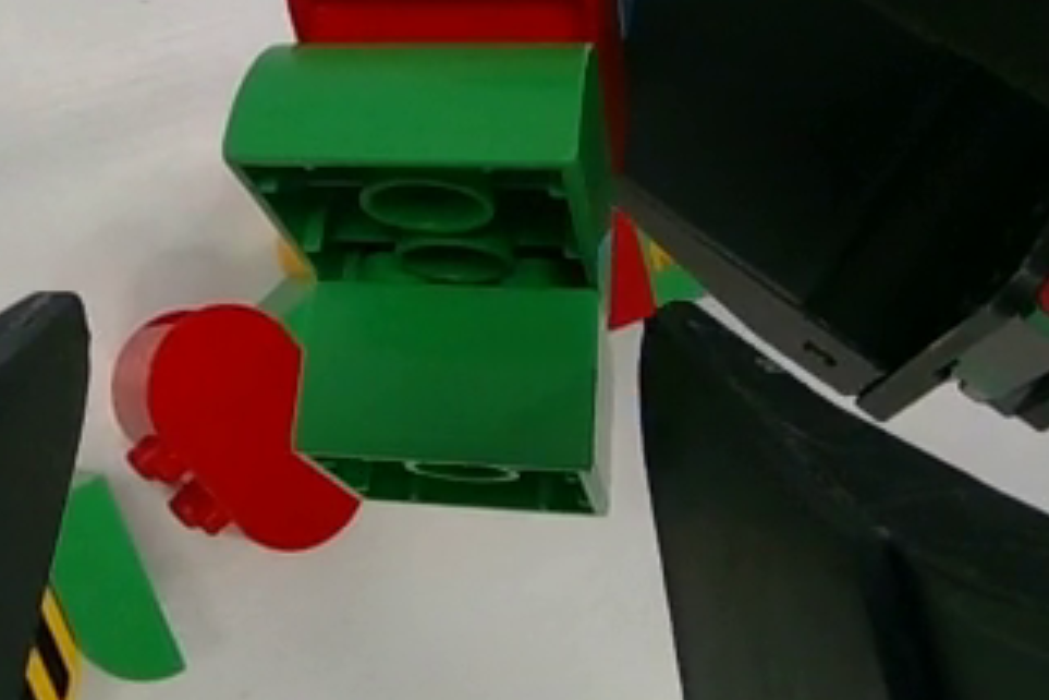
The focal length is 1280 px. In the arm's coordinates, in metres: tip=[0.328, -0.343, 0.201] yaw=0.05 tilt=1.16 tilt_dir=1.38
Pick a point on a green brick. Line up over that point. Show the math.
Green brick: at (403, 161)
Going straight down, the gripper lands at: (355, 325)
Error right in the image ~ -0.017 m (measured parallel to the ground, though from here the point appears right of the landing spot)
Error up in the image ~ 0.009 m
Image right, in the arm's axes = (cos(yaw), sin(yaw)) = (cos(0.05), sin(0.05)) = (0.999, 0.050)
Image up, in the arm's axes = (-sin(yaw), cos(yaw)) = (-0.050, 0.999)
Move = error right * image right + error up * image up = -0.017 * (0.999, 0.050) + 0.009 * (-0.050, 0.999) = (-0.017, 0.008) m
New position = tip + move = (0.328, -0.343) + (-0.017, 0.008) = (0.311, -0.335) m
Distance to move = sqrt((-0.017)**2 + 0.008**2) = 0.019 m
Lined up before moving (within 0.02 m)? 0.019 < 0.02, so yes
